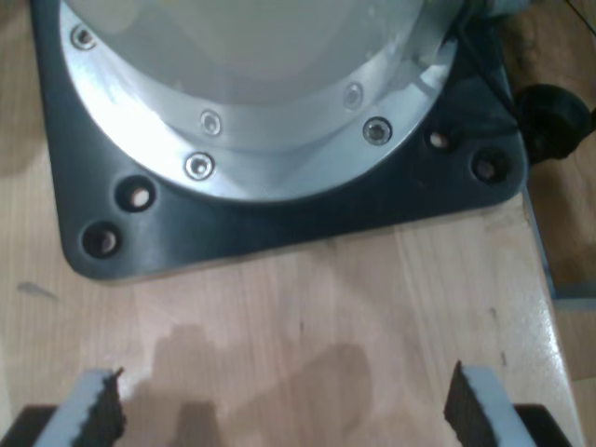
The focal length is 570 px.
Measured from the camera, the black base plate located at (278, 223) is seventeen centimetres away.
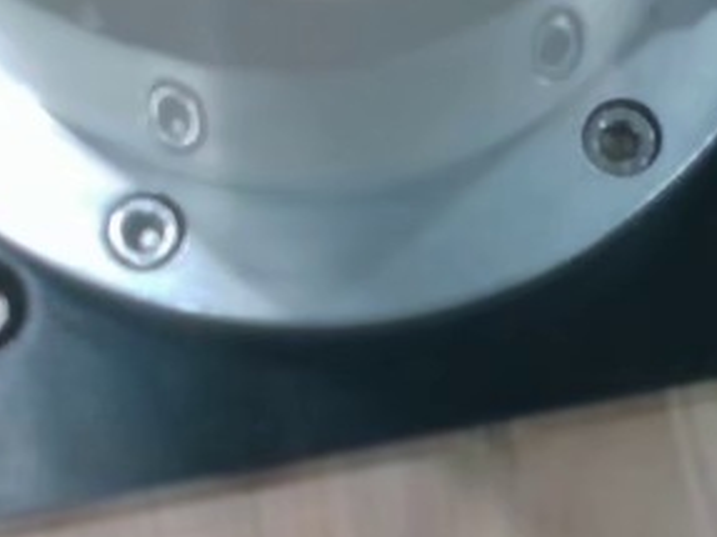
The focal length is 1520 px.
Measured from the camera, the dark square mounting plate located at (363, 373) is seventeen centimetres away.
